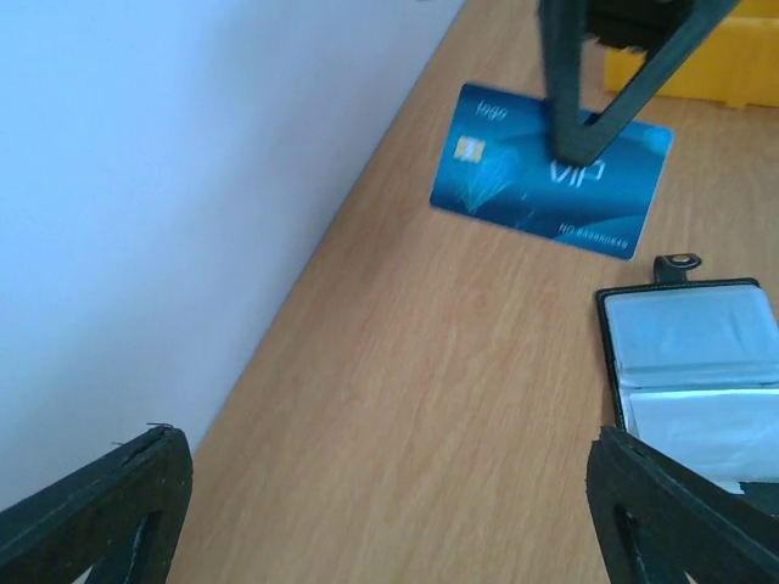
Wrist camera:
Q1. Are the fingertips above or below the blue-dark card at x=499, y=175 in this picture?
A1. In the picture, the fingertips are below the blue-dark card at x=499, y=175.

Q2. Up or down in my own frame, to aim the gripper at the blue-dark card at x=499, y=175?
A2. In the gripper's own frame, pointing straight at the blue-dark card at x=499, y=175 requires the gripper to move up.

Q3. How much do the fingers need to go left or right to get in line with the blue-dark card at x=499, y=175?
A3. For the blue-dark card at x=499, y=175: 1.7 inches to the right.

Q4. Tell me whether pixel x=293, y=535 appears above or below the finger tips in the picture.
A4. Pixel x=293, y=535 appears below the finger tips in the picture.

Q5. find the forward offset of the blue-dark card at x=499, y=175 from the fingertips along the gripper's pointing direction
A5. 4.8 inches or so.

